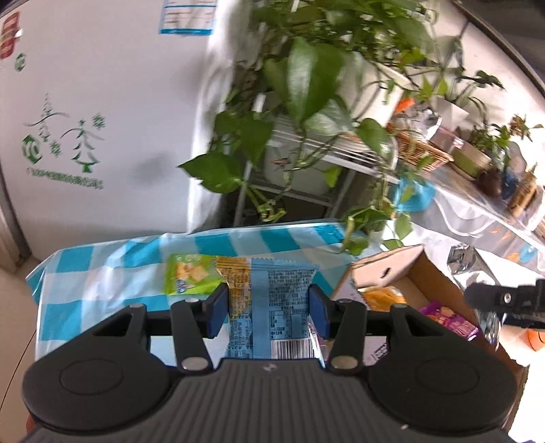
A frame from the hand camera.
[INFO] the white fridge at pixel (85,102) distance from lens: 25.1 cm
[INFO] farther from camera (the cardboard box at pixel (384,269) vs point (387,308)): The cardboard box at pixel (384,269)
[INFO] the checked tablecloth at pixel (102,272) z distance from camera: 28.2 cm
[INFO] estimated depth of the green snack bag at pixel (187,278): 30.1 cm
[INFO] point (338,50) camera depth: 20.6 cm
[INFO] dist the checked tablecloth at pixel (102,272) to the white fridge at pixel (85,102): 23.9 cm
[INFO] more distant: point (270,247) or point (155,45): Point (270,247)
